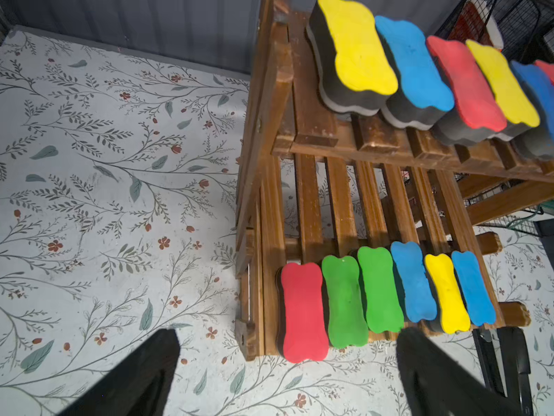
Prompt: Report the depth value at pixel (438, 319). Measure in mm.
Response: 211

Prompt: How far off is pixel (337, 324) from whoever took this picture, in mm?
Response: 187

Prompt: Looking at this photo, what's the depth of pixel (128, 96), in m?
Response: 0.409

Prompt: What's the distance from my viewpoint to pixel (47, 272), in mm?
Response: 297

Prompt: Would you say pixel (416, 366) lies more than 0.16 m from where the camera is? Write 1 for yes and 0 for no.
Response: 0

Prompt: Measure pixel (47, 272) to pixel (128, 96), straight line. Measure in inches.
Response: 11.0

